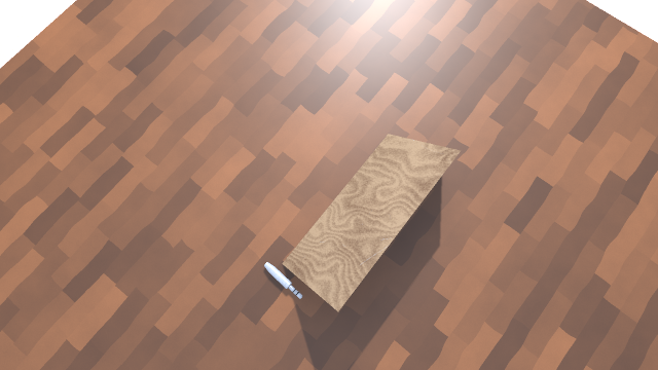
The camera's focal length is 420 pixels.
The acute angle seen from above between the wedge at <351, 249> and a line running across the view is 51 degrees.
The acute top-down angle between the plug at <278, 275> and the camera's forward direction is 45 degrees.
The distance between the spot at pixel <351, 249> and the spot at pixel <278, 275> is 6.9 centimetres.
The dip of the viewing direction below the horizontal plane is 75 degrees.
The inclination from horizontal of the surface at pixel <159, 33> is 0 degrees.
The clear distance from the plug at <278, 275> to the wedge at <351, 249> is 0.6 centimetres.
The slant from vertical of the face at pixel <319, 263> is 46 degrees.
